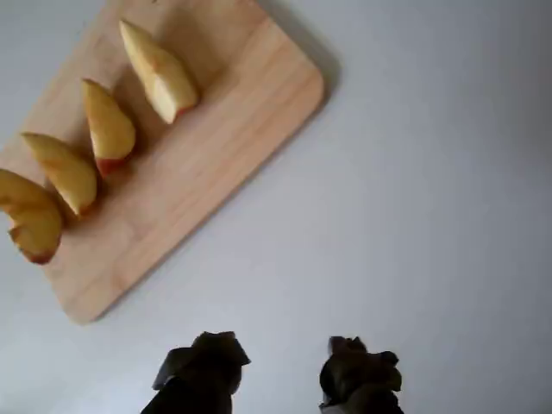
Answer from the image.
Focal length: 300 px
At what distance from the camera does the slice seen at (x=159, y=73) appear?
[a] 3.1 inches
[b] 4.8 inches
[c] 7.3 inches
[c]

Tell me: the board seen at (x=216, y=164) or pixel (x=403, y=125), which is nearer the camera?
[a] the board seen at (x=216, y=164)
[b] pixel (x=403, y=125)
[b]

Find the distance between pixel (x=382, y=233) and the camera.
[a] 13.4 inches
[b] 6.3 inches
[b]

